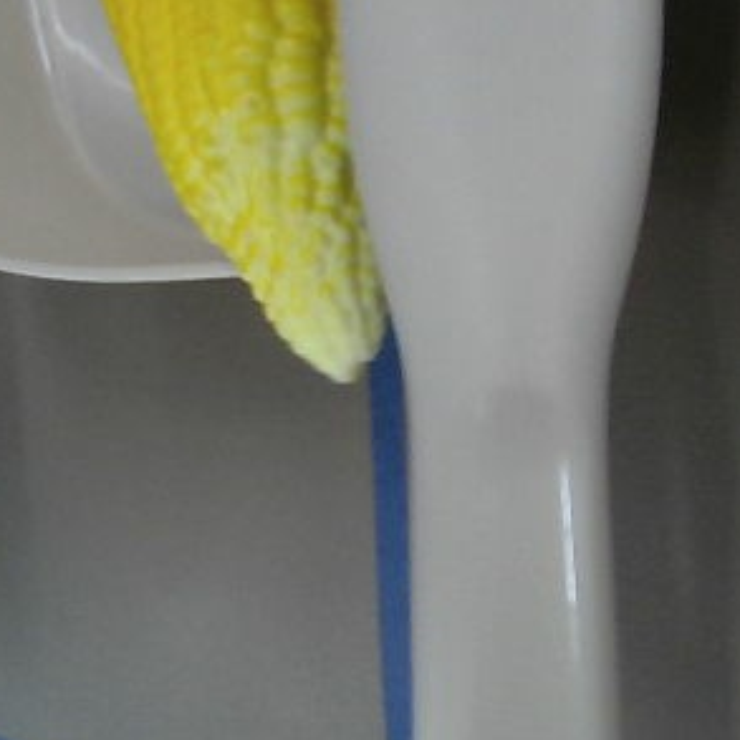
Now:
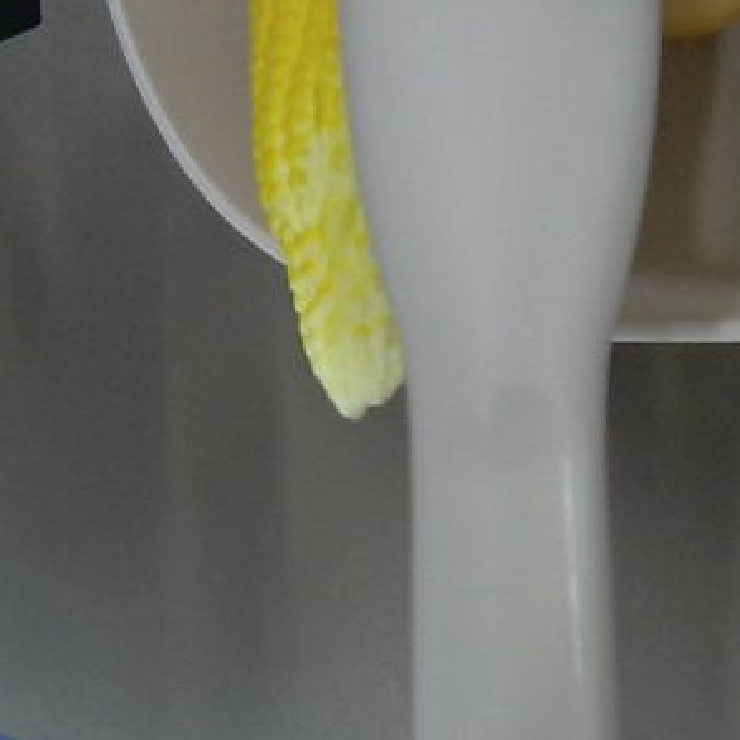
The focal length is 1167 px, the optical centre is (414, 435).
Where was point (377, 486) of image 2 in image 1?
[79, 427]
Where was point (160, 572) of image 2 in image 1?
out of view
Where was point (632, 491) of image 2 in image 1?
[235, 422]
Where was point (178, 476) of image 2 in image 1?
out of view
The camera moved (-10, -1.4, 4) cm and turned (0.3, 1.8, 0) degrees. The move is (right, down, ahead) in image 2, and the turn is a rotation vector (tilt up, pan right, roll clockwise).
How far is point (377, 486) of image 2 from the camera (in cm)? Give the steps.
Match in image 1: (79, 427)
Lens distortion: small
Without the rotation = (79, 427) rotated by (-0.3, -1.8, 0) degrees = (39, 433)
Parallax in x = 39 − 377 = -338 px
Pixels from centre = 39 − 414 = -375 px
Depth = (focal length × move right − pixels from centre × move ahead) ÷ parallax = (1167 × (-10) − (-375) × 4) ÷ (-338) = (-11670 − (-1500)) ÷ (-338) = -10170 ÷ (-338) = 30.1 cm
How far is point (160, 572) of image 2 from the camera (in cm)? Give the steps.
Match in image 1: out of view, so can't triangulate
Estimated depth ≈ 37.2 cm
